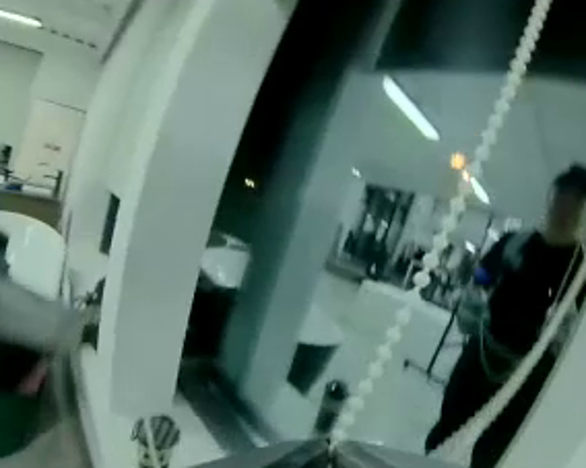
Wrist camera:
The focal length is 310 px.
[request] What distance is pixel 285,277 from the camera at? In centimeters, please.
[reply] 98.1 cm or so.
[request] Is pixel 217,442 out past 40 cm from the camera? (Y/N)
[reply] Y.
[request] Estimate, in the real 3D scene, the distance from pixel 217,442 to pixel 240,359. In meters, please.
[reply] They're about 0.324 m apart.
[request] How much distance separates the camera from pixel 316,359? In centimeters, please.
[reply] 148.4 cm, roughly.
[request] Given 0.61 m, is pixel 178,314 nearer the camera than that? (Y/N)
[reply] N.
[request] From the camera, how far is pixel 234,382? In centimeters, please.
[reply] Roughly 100.0 cm from the viewpoint.
